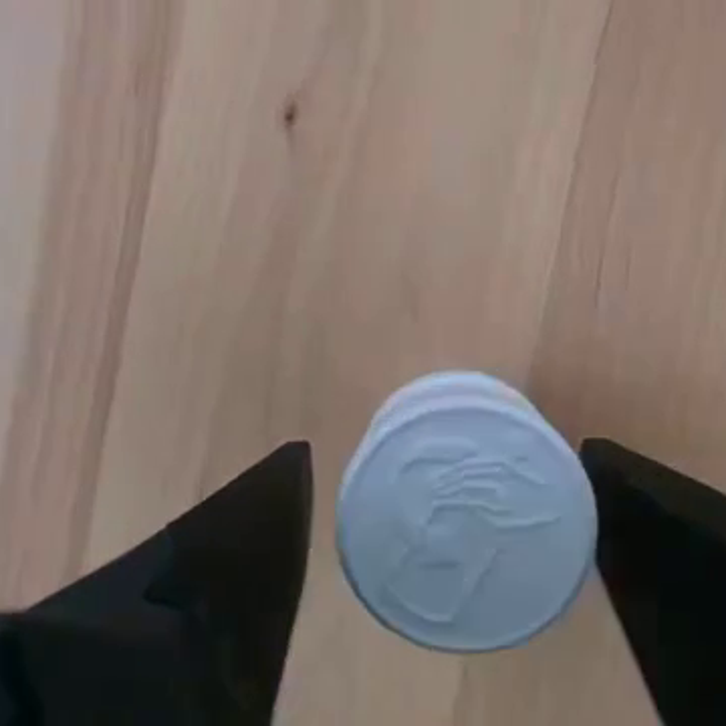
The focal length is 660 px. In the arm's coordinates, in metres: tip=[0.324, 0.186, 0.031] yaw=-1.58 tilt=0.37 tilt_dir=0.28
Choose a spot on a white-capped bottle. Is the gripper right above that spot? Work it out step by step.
White-capped bottle: pixel (464, 511)
Where the gripper would land: (465, 476)
Gap right in the image ≈ 0.001 m
Gap up in the image ≈ 0.000 m
Image right, in the arm's axes = (cos(yaw), sin(yaw)) = (cos(-1.58), sin(-1.58)) = (-0.009, -1.000)
Image up, in the arm's axes = (-sin(yaw), cos(yaw)) = (1.000, -0.009)
Move = gap right * image right + gap up * image up = 0.001 * (-0.009, -1.000) + 0.000 * (1.000, -0.009) = (0.000, -0.001) m
New position = tip + move = (0.324, 0.186) + (0.000, -0.001) = (0.324, 0.185) m
Distance to move = sqrt(0.000^2 + (-0.001)^2) = 0.001 m
Lined up (within 0.02 m)? 0.001 < 0.02, so yes
